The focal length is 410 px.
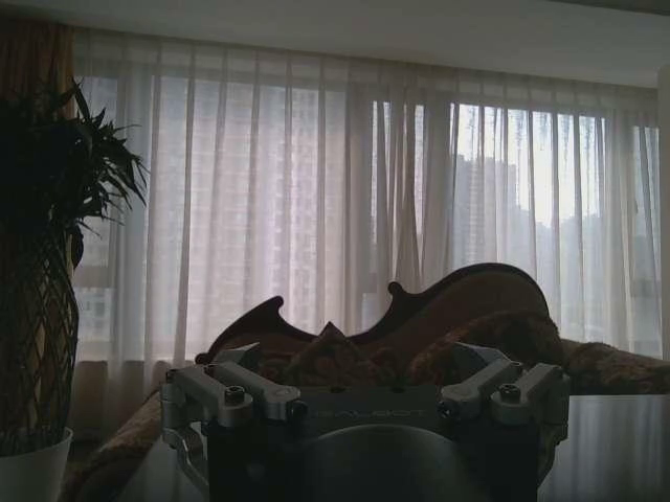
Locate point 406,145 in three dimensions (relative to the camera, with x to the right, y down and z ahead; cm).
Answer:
(45.2, -68.6, 259.7)

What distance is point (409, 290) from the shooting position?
99.52 inches

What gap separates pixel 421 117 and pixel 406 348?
1.555 meters

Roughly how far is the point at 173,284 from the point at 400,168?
1.533m

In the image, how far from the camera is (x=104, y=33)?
7.539ft

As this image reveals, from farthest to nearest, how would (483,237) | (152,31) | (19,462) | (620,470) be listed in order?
(483,237), (152,31), (19,462), (620,470)

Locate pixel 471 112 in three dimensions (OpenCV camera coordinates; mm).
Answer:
(898, -935, 2696)

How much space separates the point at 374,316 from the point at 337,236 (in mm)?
534

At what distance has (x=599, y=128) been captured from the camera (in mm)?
2816

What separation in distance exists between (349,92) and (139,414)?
2124mm

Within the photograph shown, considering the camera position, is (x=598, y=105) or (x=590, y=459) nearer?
(x=590, y=459)

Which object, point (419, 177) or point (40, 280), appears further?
point (419, 177)

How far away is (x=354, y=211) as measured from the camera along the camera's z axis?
2527 millimetres

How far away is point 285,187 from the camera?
8.103ft

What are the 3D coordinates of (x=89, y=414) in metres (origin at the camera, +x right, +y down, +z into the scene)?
(-1.367, 0.896, 2.266)

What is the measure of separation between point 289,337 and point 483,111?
1979 mm

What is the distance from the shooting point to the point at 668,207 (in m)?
2.237

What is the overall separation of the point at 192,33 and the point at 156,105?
448 mm

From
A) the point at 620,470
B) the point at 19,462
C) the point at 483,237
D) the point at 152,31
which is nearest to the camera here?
the point at 620,470

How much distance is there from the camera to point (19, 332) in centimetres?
162.1

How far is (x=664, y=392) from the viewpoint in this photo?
1.264 meters

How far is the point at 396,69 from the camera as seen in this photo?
260.9 cm

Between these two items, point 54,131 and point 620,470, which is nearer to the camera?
point 620,470
